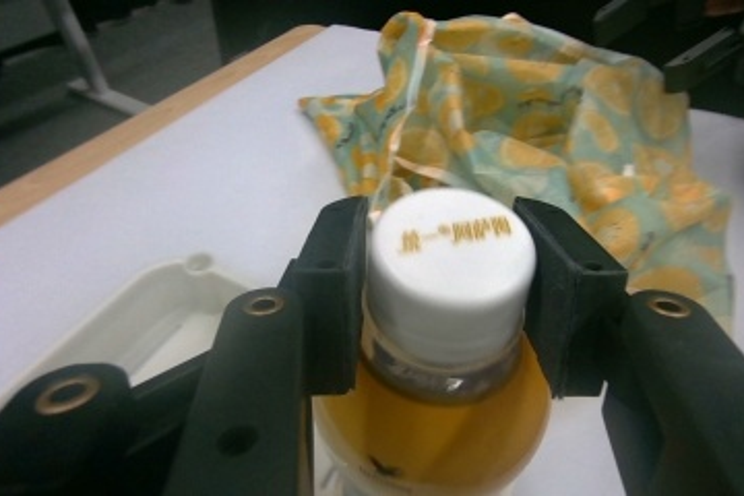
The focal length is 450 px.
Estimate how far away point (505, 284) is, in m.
0.086
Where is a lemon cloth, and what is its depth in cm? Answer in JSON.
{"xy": [513, 112], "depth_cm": 33.4}
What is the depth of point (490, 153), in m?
0.259
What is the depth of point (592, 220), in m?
0.233
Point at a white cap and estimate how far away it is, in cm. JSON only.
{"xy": [453, 259], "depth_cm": 9.0}
